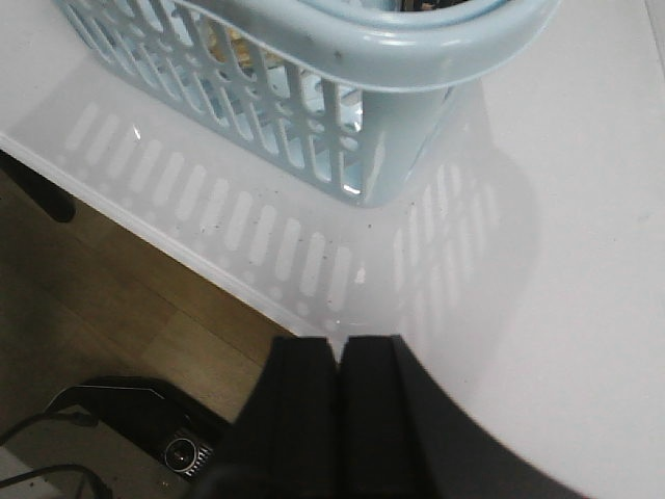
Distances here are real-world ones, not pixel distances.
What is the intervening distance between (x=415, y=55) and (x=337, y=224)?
7.39 inches

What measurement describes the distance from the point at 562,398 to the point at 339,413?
0.822 ft

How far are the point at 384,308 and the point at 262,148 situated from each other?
127mm

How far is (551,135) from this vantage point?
0.365 meters

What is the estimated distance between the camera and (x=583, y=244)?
333mm

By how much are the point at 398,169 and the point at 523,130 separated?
5.17 inches

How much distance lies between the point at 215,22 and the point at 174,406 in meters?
1.089

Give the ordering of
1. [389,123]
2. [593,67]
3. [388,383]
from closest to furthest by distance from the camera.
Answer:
[388,383], [389,123], [593,67]

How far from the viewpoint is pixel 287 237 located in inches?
13.18

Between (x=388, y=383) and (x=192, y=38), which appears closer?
(x=388, y=383)

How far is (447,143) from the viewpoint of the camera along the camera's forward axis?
0.362 m

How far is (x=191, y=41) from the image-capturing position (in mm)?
244

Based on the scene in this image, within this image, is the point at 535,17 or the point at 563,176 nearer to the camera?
the point at 535,17

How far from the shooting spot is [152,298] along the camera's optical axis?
4.124 ft

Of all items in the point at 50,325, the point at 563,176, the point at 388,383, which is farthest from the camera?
the point at 50,325

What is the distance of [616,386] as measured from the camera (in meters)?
0.299

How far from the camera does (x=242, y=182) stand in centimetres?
35.0

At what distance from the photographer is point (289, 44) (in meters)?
0.171

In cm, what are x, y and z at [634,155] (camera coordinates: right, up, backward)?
(21.2, 5.7, -35.8)

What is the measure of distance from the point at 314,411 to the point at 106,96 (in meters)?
0.359

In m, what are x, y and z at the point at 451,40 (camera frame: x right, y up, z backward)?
(0.037, 0.060, -0.156)

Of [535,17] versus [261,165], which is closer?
[535,17]

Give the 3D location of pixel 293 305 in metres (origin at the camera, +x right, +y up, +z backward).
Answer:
(-0.022, -0.042, -0.318)
